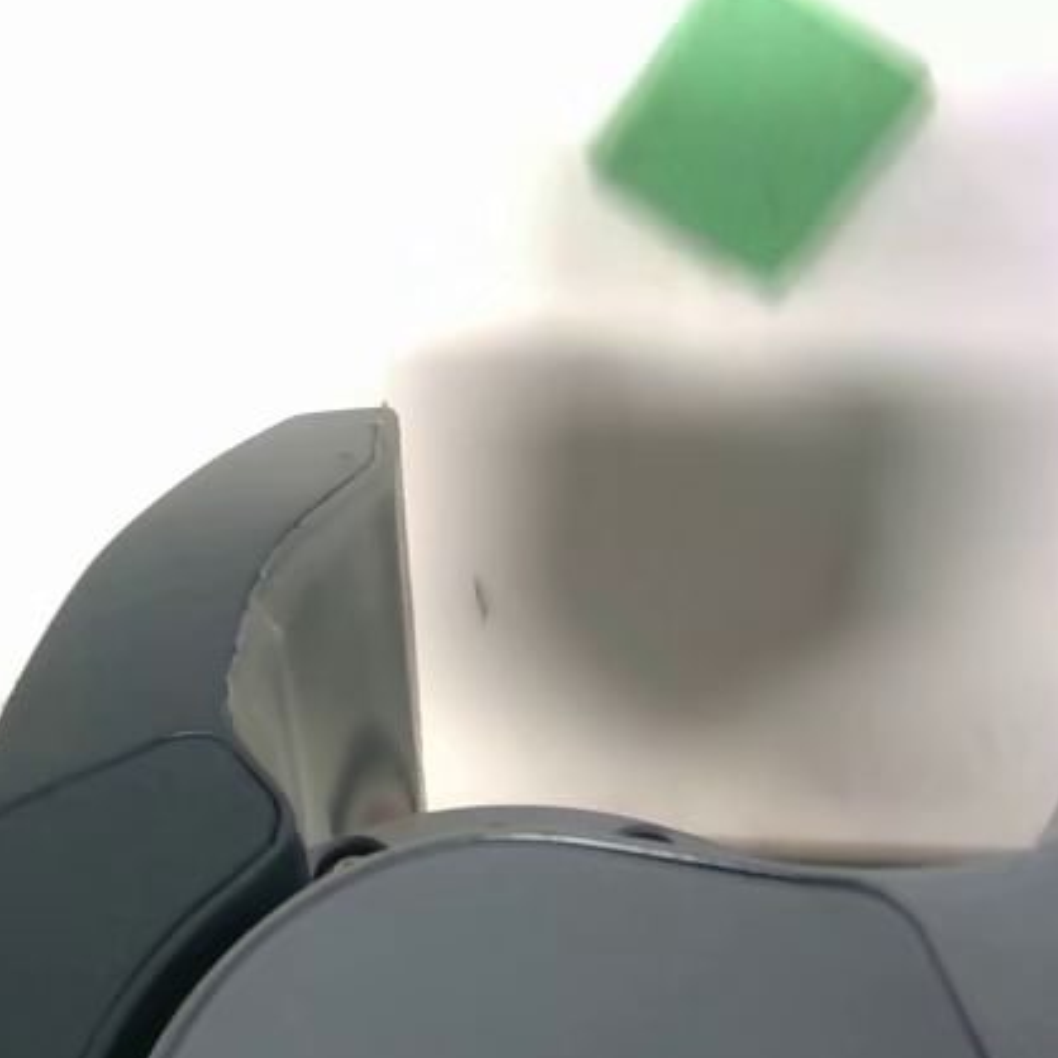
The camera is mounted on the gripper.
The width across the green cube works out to 39 millimeters.
